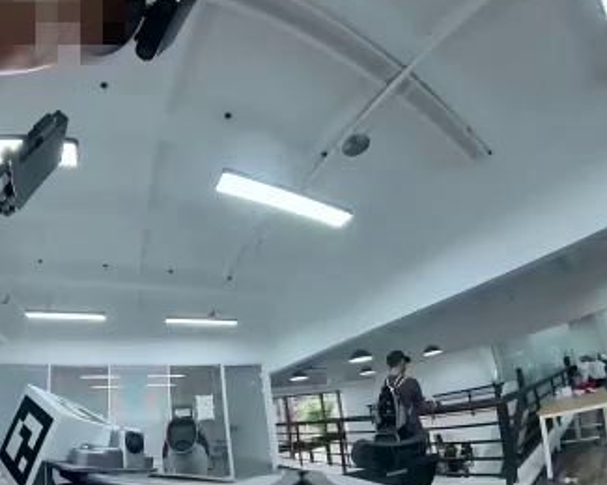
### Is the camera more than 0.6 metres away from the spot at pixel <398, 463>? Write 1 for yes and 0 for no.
1

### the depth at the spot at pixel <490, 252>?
Approx. 256.7 centimetres

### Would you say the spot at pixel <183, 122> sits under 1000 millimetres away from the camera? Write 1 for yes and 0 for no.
0

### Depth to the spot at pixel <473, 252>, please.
Approx. 272.6 centimetres

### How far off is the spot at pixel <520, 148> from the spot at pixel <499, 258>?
Approx. 115.9 centimetres

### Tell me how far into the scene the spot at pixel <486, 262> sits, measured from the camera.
Approx. 256.9 centimetres

